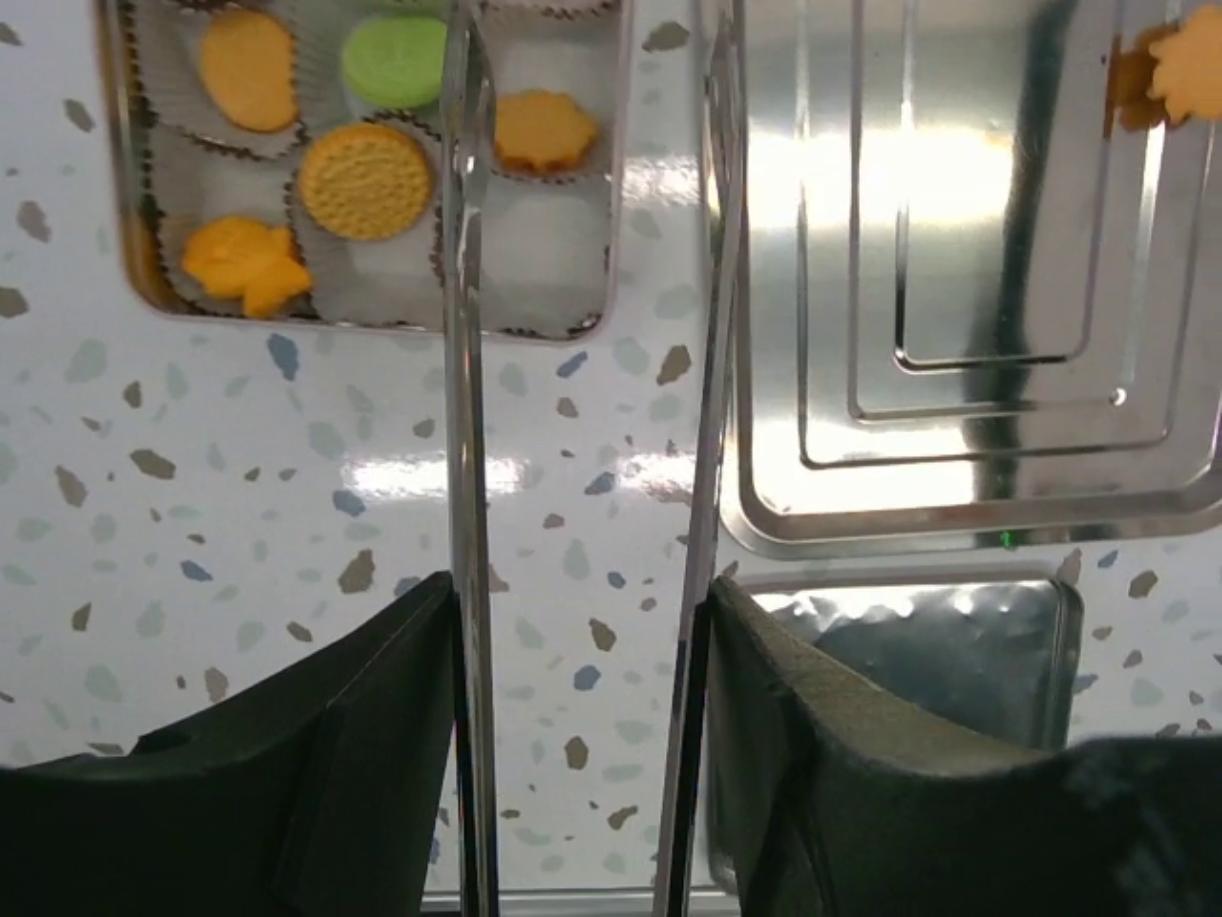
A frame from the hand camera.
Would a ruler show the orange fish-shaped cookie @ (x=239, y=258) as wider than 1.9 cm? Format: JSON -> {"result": true}
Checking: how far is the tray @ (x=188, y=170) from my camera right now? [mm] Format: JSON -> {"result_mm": 295}
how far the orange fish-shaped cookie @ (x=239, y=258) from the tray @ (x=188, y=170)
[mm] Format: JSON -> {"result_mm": 45}
